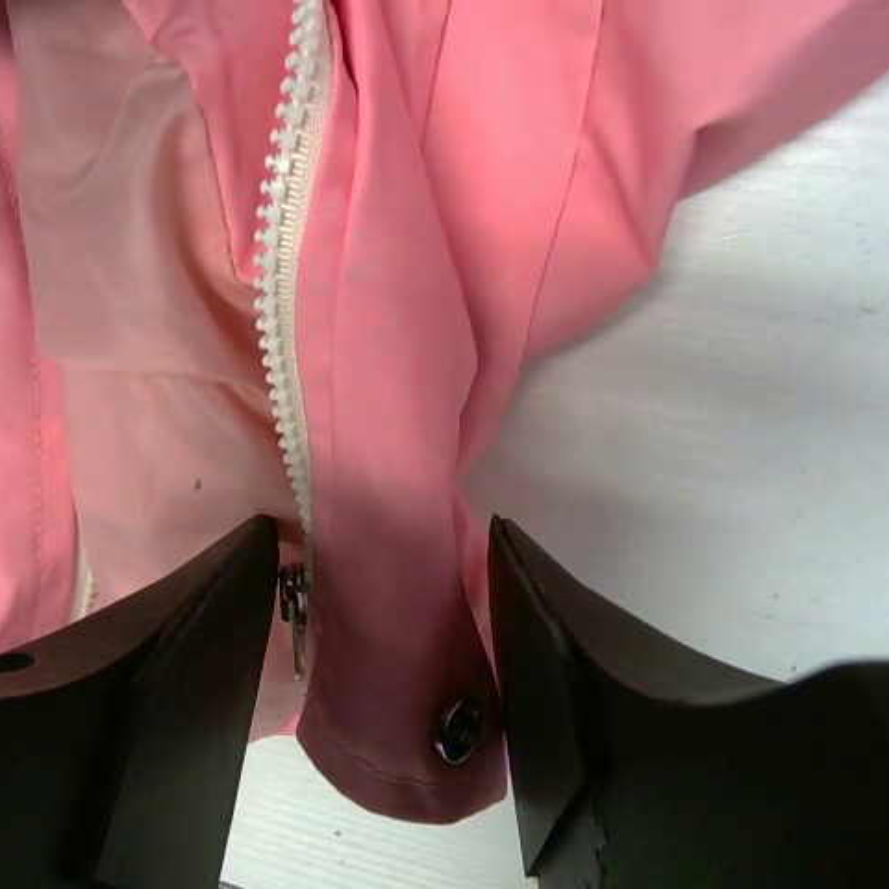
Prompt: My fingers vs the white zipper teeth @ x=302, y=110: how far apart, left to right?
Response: Just about 11 millimetres to the left.

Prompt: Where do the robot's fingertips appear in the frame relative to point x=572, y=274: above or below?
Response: In the frame, the robot's fingertips are below point x=572, y=274.

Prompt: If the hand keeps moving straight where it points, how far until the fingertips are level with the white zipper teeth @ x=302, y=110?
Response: Roughly 30 millimetres.

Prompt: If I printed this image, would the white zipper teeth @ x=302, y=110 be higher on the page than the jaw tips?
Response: Yes.

